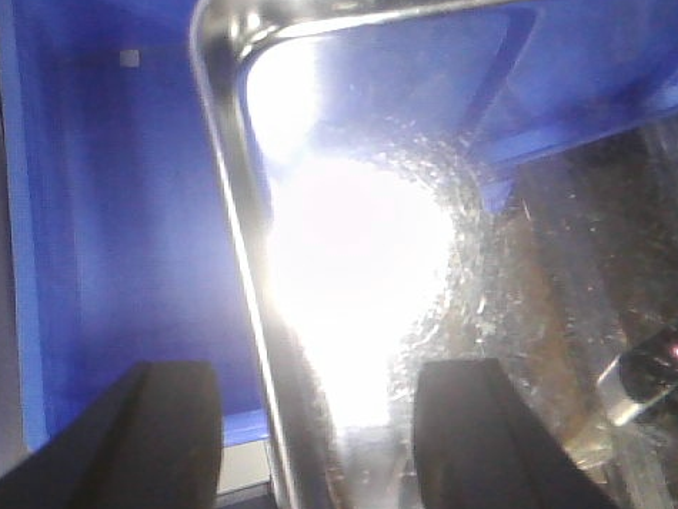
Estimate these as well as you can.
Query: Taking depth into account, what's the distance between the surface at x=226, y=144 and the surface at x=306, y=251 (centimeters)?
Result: About 4.0 cm.
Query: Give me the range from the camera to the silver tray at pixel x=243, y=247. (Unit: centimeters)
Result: I'd estimate 17.8 cm.
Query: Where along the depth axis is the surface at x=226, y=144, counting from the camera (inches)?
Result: Roughly 7.5 in.
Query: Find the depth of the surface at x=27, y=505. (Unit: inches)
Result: The depth is 2.9 in.
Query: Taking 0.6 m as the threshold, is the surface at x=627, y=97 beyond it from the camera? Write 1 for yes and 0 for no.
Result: 0
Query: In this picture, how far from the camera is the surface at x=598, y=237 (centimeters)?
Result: 22.7 cm.
